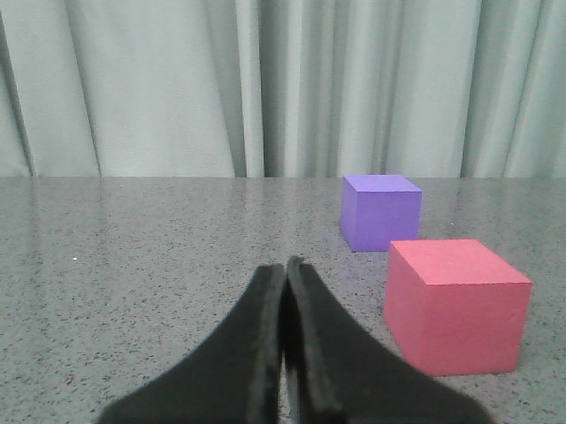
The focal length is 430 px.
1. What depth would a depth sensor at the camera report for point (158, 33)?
59.6 cm.
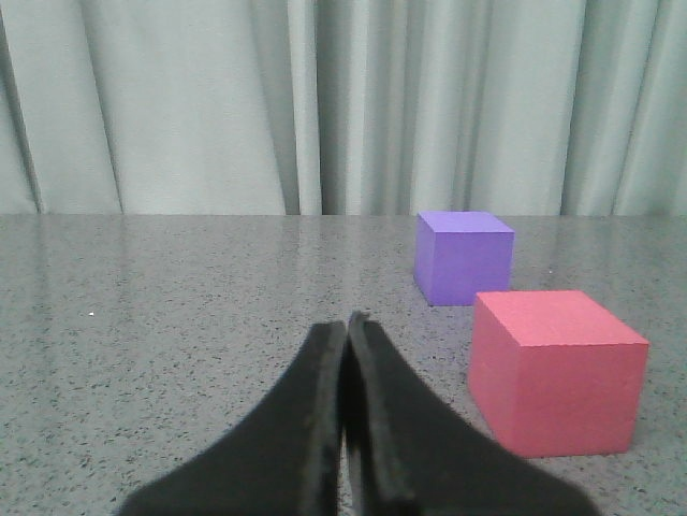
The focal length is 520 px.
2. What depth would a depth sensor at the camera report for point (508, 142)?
66.4 cm.
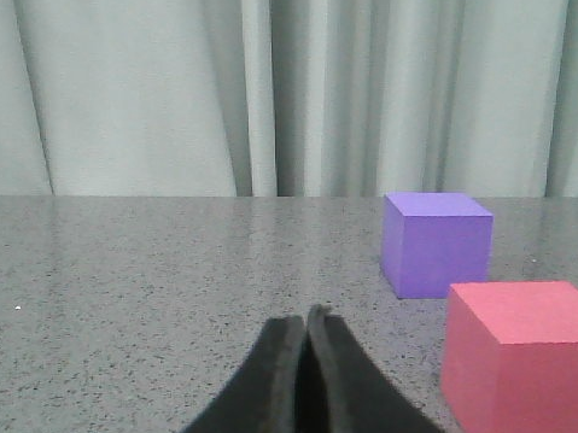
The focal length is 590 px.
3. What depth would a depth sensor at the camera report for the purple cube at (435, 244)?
39.5 cm.
